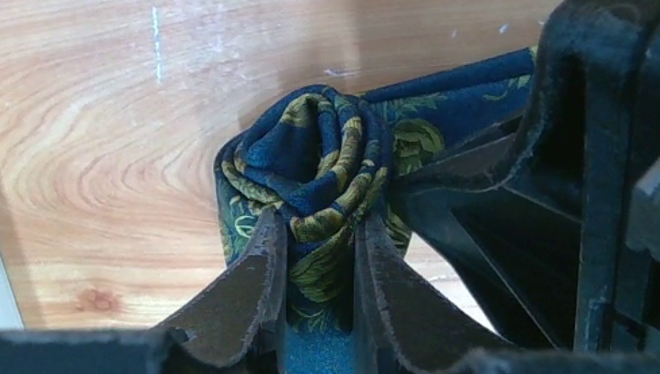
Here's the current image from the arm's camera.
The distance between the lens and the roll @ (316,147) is 15.2 cm.
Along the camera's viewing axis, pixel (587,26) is 6.3 cm out.
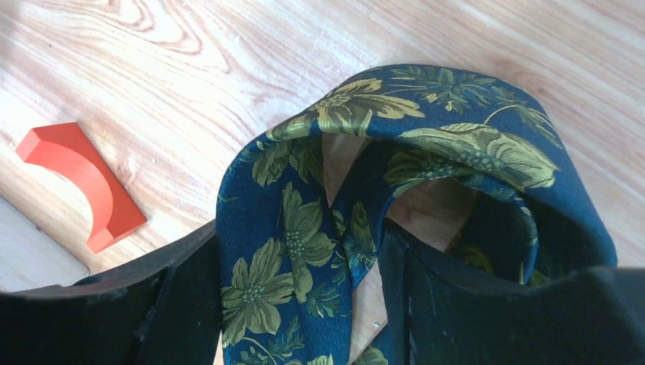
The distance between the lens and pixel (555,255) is 10.5 cm.
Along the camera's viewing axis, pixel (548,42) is 11.2 cm out.
